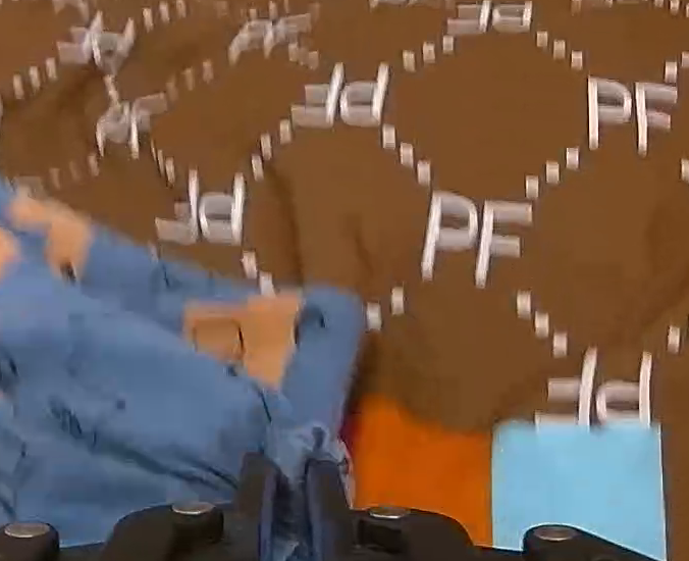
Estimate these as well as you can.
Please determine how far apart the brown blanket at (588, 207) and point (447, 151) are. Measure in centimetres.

5.0 cm

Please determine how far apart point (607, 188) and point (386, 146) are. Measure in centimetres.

7.5 cm

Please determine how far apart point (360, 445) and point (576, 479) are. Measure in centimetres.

5.9 cm

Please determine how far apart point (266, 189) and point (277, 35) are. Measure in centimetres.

9.3 cm

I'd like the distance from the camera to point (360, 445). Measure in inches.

8.0 in

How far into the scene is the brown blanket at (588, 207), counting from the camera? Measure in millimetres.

235 mm

